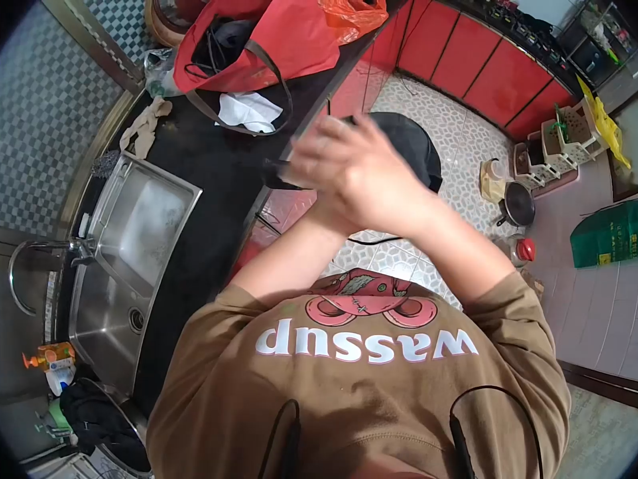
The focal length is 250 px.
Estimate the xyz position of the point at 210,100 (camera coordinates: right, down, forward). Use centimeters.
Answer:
(-29.3, -37.4, 53.3)

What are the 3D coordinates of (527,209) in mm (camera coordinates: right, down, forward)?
(1411, -209, 1199)

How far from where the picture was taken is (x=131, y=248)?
61.9 centimetres

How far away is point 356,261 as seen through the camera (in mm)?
1342

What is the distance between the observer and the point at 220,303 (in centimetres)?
28.9

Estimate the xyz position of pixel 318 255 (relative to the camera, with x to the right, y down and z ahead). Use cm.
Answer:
(0.0, 2.0, 30.6)

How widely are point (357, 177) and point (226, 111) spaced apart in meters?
0.521

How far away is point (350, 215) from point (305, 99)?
1.519ft

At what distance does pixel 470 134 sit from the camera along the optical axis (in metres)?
1.347

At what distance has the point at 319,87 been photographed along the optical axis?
0.560m

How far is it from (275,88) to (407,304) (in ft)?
2.010

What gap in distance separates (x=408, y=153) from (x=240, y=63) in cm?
36.0

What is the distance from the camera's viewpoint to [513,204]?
1.242 metres

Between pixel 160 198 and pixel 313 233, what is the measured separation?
63.5 cm

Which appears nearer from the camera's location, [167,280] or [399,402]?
[399,402]

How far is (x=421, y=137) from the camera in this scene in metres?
0.264

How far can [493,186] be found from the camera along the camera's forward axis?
4.130ft

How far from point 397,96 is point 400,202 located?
5.224 feet

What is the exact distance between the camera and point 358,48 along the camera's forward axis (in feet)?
1.945
